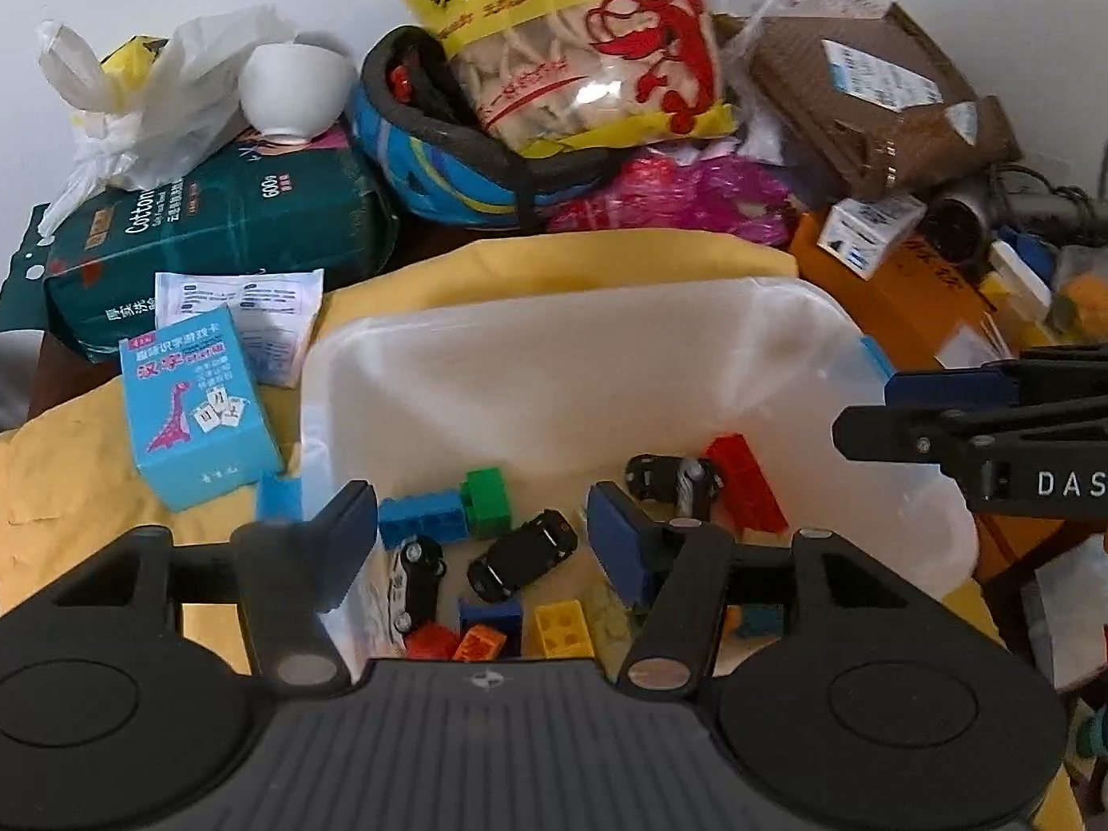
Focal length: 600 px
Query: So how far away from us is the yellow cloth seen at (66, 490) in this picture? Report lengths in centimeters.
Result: It's roughly 28.7 centimeters from the lens.
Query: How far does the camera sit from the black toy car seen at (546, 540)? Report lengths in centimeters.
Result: Somewhere near 30.4 centimeters.
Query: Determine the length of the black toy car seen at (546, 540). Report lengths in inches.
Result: I'd say 2.4 inches.
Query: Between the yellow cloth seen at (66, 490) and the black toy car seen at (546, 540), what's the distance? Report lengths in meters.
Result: That's roughly 0.282 meters.
